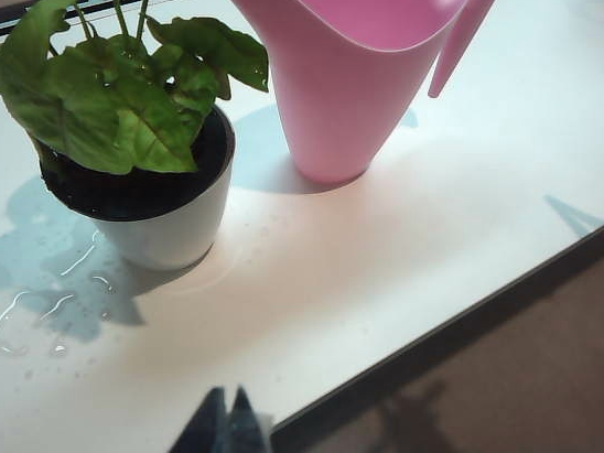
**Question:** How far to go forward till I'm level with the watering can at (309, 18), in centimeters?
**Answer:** About 27.8 centimeters, forward only.

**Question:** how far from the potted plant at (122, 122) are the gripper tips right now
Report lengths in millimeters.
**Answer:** About 194 millimeters from the potted plant at (122, 122).

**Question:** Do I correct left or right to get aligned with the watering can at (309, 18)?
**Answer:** Looks like right.

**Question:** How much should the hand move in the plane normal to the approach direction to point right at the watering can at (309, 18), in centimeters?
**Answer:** Move the gripper 2.6 centimeters to the right and 2.9 centimeters up.

